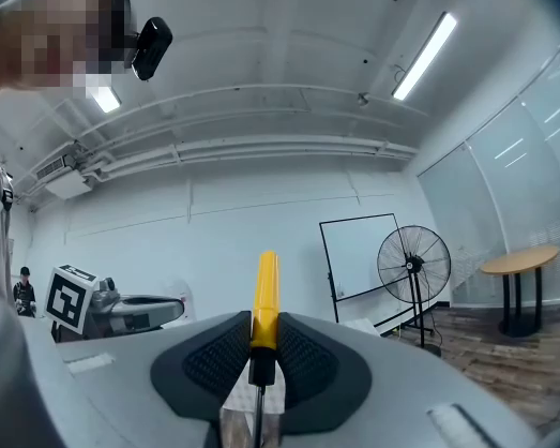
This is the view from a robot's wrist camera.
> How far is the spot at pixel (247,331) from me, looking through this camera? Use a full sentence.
Looking through the camera, the spot at pixel (247,331) is about 0.1 m away.
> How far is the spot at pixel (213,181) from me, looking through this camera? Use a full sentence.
Looking through the camera, the spot at pixel (213,181) is about 2.1 m away.
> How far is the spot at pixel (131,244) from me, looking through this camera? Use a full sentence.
Looking through the camera, the spot at pixel (131,244) is about 1.6 m away.
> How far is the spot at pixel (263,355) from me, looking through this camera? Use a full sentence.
Looking through the camera, the spot at pixel (263,355) is about 0.1 m away.
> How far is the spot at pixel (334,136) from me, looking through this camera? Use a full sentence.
Looking through the camera, the spot at pixel (334,136) is about 1.8 m away.
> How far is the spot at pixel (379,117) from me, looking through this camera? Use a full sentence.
Looking through the camera, the spot at pixel (379,117) is about 2.3 m away.
